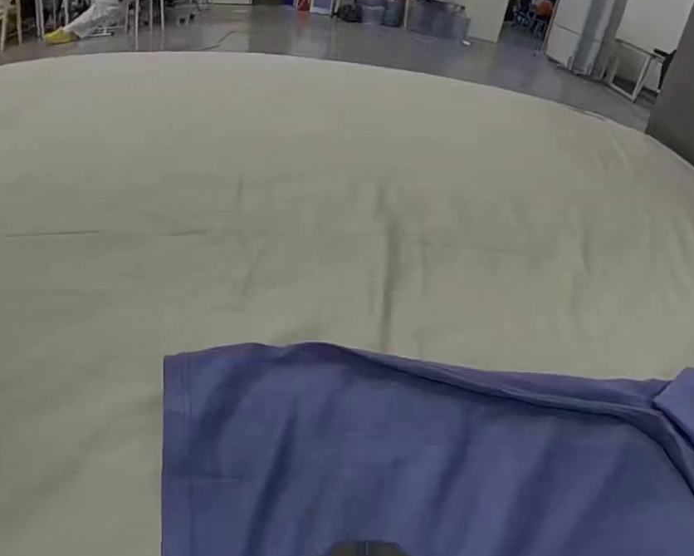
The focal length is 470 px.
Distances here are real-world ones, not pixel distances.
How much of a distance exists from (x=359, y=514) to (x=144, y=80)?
0.94 meters

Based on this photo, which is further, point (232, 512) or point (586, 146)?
point (586, 146)

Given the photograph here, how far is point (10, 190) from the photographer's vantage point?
494 millimetres

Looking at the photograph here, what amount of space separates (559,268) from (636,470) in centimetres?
26.0

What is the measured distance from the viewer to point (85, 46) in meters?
3.51

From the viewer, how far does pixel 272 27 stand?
471.6 centimetres

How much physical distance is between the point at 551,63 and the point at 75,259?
7173 millimetres

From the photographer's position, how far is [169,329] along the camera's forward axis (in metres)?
0.35

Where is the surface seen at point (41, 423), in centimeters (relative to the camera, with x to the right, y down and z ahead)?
(-20.5, 8.9, 26.2)

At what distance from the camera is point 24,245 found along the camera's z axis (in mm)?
408

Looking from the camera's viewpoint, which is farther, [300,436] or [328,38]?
[328,38]

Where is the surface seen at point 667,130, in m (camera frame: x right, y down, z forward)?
(0.942, -0.475, 1.164)

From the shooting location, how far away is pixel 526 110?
1.07 meters

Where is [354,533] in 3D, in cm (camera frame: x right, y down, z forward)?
(0.3, 14.2, 23.7)

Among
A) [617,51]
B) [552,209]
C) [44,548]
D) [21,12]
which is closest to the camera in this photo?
[44,548]

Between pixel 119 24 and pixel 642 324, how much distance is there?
5.03m

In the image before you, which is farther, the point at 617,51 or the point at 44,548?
the point at 617,51

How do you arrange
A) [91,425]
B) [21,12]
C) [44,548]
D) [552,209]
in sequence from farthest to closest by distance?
[21,12]
[552,209]
[91,425]
[44,548]

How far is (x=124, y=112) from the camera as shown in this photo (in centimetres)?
71.6

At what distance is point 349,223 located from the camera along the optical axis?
0.50 m

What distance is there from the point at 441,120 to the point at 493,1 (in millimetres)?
6829

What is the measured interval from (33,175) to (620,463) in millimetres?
710

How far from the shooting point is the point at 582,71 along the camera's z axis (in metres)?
5.76
